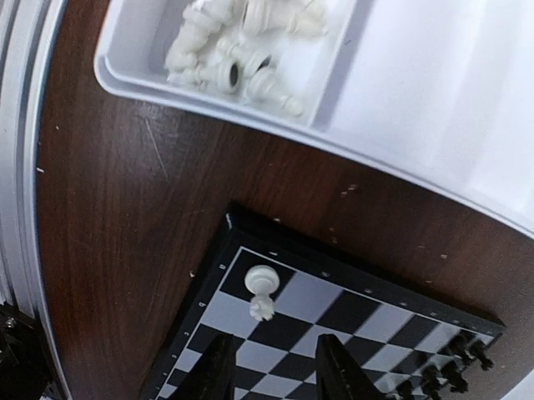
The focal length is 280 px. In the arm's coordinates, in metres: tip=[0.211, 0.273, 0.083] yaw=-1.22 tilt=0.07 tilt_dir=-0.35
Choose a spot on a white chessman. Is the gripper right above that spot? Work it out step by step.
White chessman: pixel (262, 281)
Where the gripper would land: (270, 269)
Error right in the image ≈ -0.004 m
Error up in the image ≈ -0.006 m
Image right, in the arm's axes = (cos(yaw), sin(yaw)) = (cos(-1.22), sin(-1.22)) = (0.344, -0.939)
Image up, in the arm's axes = (-sin(yaw), cos(yaw)) = (0.939, 0.344)
Move = error right * image right + error up * image up = -0.004 * (0.344, -0.939) + (-0.006) * (0.939, 0.344) = (-0.007, 0.002) m
Goal = tip + move = (0.211, 0.273) + (-0.007, 0.002) = (0.204, 0.275) m
Length of the move = sqrt((-0.007)^2 + 0.002^2) = 0.007 m
Lined up (within 0.02 m)? 0.007 < 0.02, so yes
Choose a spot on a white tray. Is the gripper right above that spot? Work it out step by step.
White tray: pixel (423, 96)
Where the gripper would land: (270, 269)
Error right in the image ≈ 0.083 m
Error up in the image ≈ 0.087 m
Image right, in the arm's axes = (cos(yaw), sin(yaw)) = (cos(-1.22), sin(-1.22)) = (0.344, -0.939)
Image up, in the arm's axes = (-sin(yaw), cos(yaw)) = (0.939, 0.344)
Move = error right * image right + error up * image up = 0.083 * (0.344, -0.939) + 0.087 * (0.939, 0.344) = (0.110, -0.048) m
Goal = tip + move = (0.211, 0.273) + (0.110, -0.048) = (0.321, 0.225) m
Length of the move = sqrt(0.110^2 + (-0.048)^2) = 0.120 m
Lined up (within 0.02 m)? 0.120 >= 0.02, so no
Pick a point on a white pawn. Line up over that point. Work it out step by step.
White pawn: pixel (251, 60)
Where the gripper would land: (270, 269)
Error right in the image ≈ -0.005 m
Error up in the image ≈ 0.100 m
Image right, in the arm's axes = (cos(yaw), sin(yaw)) = (cos(-1.22), sin(-1.22)) = (0.344, -0.939)
Image up, in the arm's axes = (-sin(yaw), cos(yaw)) = (0.939, 0.344)
Move = error right * image right + error up * image up = -0.005 * (0.344, -0.939) + 0.100 * (0.939, 0.344) = (0.092, 0.039) m
Goal = tip + move = (0.211, 0.273) + (0.092, 0.039) = (0.303, 0.312) m
Length of the move = sqrt(0.092^2 + 0.039^2) = 0.100 m
Lined up to begin with (within 0.02 m)? 0.100 >= 0.02, so no
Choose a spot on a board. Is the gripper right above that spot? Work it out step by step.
Board: pixel (395, 329)
Where the gripper would land: (270, 269)
Error right in the image ≈ 0.085 m
Error up in the image ≈ -0.063 m
Image right, in the arm's axes = (cos(yaw), sin(yaw)) = (cos(-1.22), sin(-1.22)) = (0.344, -0.939)
Image up, in the arm's axes = (-sin(yaw), cos(yaw)) = (0.939, 0.344)
Move = error right * image right + error up * image up = 0.085 * (0.344, -0.939) + (-0.063) * (0.939, 0.344) = (-0.030, -0.101) m
Goal = tip + move = (0.211, 0.273) + (-0.030, -0.101) = (0.181, 0.172) m
Length of the move = sqrt((-0.030)^2 + (-0.101)^2) = 0.105 m
Lined up (within 0.02 m)? 0.105 >= 0.02, so no
